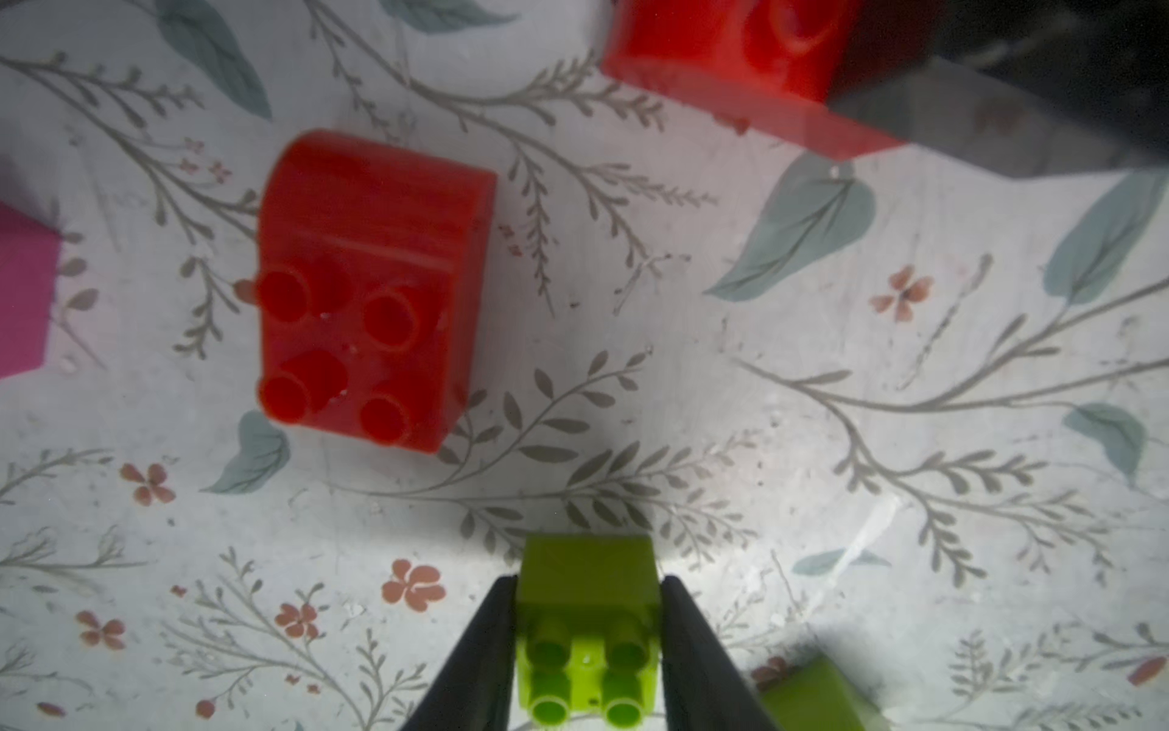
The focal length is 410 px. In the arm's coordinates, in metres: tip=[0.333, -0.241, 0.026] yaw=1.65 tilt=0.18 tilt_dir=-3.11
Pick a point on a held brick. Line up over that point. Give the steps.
Held brick: at (589, 632)
Spot straight below the gripper: (584, 595)
Gap right in the picture ≈ 0.001 m
Gap up in the picture ≈ 0.002 m
Picture right, in the arm's axes = (cos(yaw), sin(yaw)) = (cos(1.65), sin(1.65)) = (-0.079, 0.997)
Picture up, in the arm's axes = (-sin(yaw), cos(yaw)) = (-0.997, -0.079)
Move = gap right × picture right + gap up × picture up = 0.001 × (-0.079, 0.997) + 0.002 × (-0.997, -0.079) = (-0.002, 0.001) m
New position = tip + move = (0.333, -0.241) + (-0.002, 0.001) = (0.331, -0.240) m
Distance to move = √((-0.002)² + 0.001²) = 0.002 m
Already lined up (within 0.02 m)? 0.002 < 0.02, so yes
